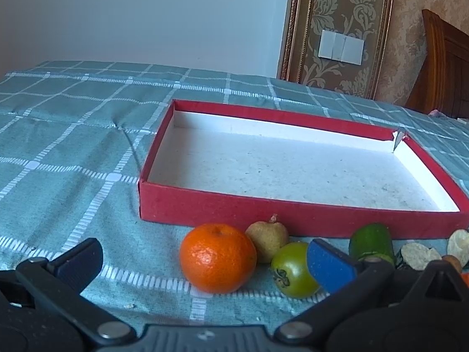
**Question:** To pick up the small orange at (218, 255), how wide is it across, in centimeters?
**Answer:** 4.3 centimeters

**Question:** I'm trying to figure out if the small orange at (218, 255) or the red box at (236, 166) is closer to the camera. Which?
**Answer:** the small orange

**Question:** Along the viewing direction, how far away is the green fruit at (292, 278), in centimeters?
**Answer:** 16.1 centimeters

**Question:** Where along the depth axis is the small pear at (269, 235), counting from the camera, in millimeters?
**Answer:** 189 millimeters

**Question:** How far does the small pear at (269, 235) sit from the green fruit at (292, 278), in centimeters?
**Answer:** 3.5 centimeters

